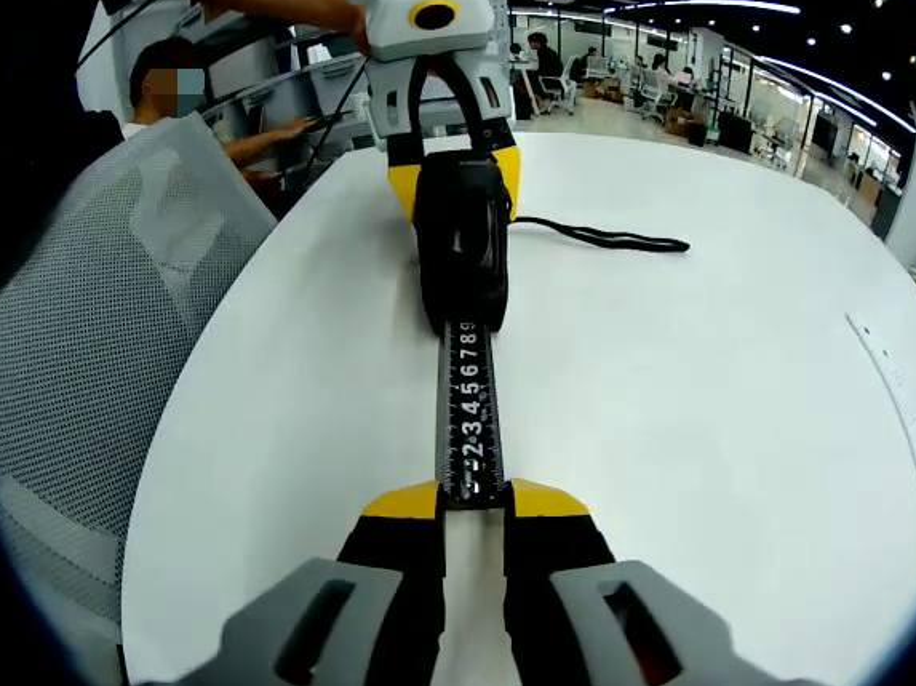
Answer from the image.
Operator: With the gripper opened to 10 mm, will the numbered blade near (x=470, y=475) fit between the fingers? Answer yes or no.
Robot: No.
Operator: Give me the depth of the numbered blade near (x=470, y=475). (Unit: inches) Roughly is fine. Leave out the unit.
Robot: 5
